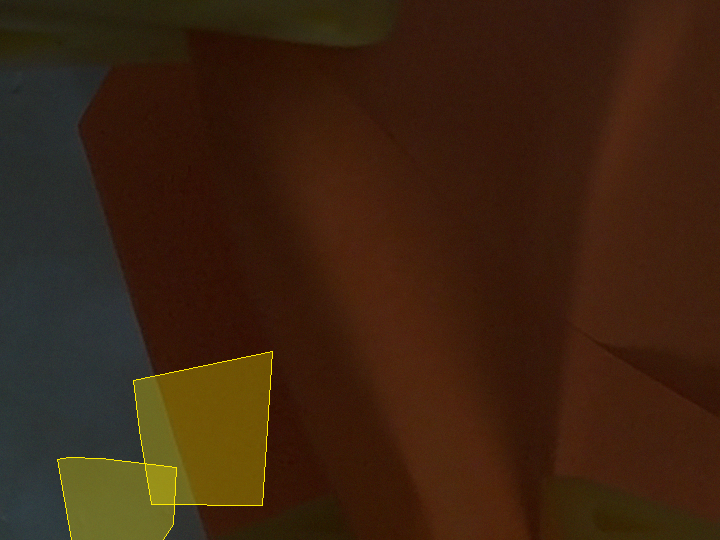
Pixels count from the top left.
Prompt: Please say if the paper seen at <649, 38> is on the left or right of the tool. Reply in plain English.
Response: Should be right.

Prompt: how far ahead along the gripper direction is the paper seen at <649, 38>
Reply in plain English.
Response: About 55 millimeters along the axis.

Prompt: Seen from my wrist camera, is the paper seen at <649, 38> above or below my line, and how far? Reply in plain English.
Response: I'd say 39 millimeters up.

